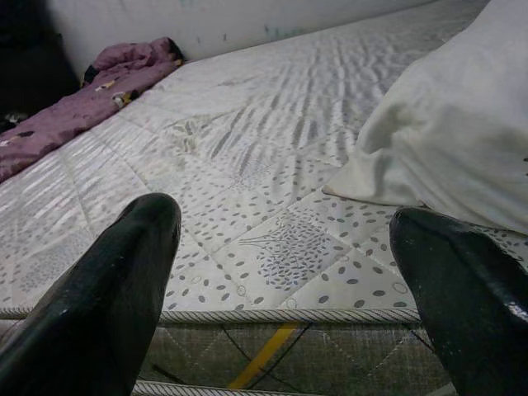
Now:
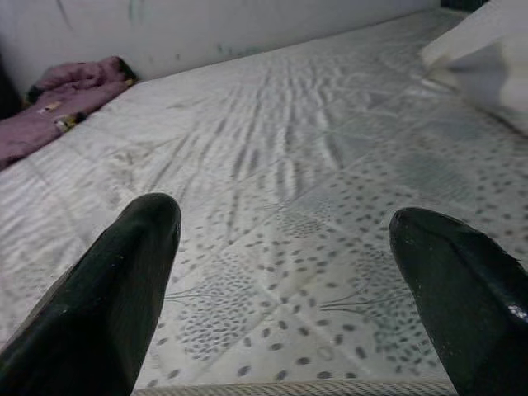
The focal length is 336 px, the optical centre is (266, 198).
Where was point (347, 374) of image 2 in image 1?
hidden
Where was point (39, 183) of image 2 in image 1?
[106, 151]
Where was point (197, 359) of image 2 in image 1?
[279, 289]
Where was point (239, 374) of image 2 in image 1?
[319, 301]
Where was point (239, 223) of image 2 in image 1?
[305, 183]
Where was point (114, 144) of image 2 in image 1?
[172, 117]
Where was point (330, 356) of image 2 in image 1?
[405, 290]
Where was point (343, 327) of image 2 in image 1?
hidden
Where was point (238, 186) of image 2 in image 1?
[299, 152]
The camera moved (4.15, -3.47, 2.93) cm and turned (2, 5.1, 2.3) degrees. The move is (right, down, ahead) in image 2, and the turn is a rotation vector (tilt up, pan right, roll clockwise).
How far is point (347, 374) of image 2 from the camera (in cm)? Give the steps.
Match in image 1: hidden, so can't triangulate
Depth by eye: about 21.9 cm
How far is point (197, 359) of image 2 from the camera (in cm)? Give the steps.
Match in image 1: (279, 289)
Lens distortion: small
Corrected for the turn = (279, 289) rotated by (-2, -5.1, -2.3) degrees = (253, 302)
Shift in y = 302 - 359 = -57 px
Pixels from centre = 302 - 198 = 104 px
Depth = (focal length * move down - pixels from centre * move ahead) / shift = (336 * (-3.47) - 104 * 2.93) / (-57) = (-1165.92 - 304.72) / (-57) = -1470.64 / (-57) = 25.8 cm
